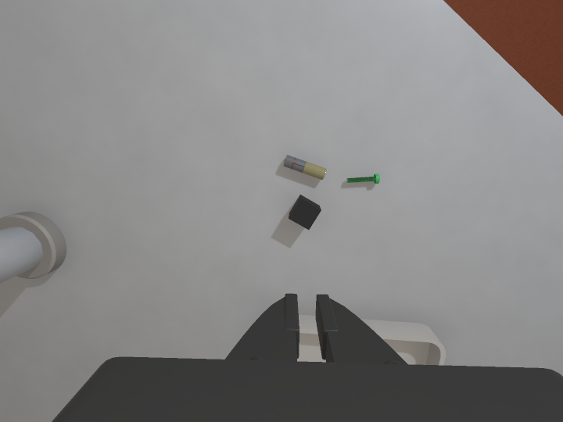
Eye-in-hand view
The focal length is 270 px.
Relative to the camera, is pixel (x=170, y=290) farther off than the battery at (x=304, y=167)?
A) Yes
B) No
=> A) Yes
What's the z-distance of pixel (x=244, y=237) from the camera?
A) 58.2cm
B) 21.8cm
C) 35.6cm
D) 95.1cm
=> C) 35.6cm
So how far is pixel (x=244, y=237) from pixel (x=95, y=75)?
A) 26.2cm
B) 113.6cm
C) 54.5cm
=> A) 26.2cm
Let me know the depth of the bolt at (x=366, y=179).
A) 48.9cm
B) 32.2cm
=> B) 32.2cm
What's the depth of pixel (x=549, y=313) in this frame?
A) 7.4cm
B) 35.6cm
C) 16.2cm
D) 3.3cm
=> B) 35.6cm
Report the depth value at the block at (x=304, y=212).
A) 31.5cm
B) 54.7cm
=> A) 31.5cm
